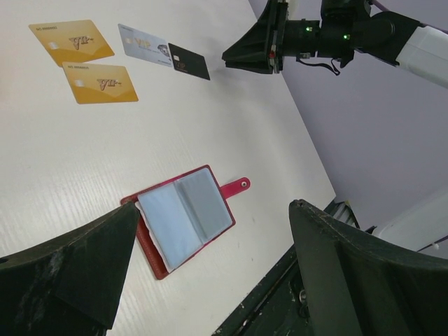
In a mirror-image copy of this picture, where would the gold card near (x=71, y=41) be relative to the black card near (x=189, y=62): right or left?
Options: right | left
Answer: right
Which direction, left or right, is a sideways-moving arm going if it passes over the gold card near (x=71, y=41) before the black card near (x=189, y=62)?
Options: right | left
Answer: right
